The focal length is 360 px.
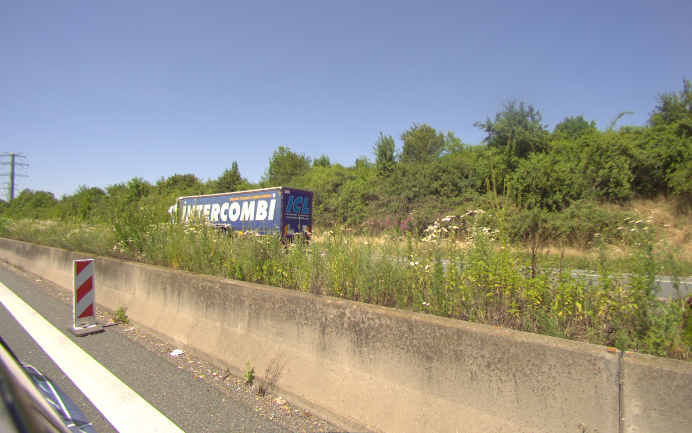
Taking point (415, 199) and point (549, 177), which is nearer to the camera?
point (549, 177)

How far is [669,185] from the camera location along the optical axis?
21087 millimetres

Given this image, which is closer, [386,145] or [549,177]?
[549,177]

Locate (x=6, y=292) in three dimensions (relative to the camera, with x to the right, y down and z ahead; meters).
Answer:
(-7.27, 1.62, 7.82)

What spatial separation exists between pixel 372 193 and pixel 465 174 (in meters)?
8.10

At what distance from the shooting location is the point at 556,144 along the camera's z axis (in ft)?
78.8

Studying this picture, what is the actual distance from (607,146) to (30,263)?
28.6 meters

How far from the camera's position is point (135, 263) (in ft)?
19.0

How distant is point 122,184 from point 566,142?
83.3m

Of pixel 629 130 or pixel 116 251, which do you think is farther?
pixel 629 130

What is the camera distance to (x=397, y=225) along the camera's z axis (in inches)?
1097

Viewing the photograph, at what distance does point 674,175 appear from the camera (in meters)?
19.1

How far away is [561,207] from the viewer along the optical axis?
22704 mm

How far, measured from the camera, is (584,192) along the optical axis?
22673mm

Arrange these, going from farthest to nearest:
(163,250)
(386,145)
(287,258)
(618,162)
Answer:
(386,145), (618,162), (163,250), (287,258)

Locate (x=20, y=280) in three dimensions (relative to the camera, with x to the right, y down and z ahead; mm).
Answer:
(-8438, 1666, 9480)

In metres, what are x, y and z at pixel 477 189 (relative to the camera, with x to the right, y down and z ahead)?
(10.49, -1.89, 27.50)

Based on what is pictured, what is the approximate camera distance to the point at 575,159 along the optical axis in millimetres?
24090

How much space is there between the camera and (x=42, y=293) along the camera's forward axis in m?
7.63

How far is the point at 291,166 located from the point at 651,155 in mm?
34257

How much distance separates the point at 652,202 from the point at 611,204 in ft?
6.10

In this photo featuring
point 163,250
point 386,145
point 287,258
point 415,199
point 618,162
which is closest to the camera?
point 287,258

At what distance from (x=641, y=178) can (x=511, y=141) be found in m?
7.82
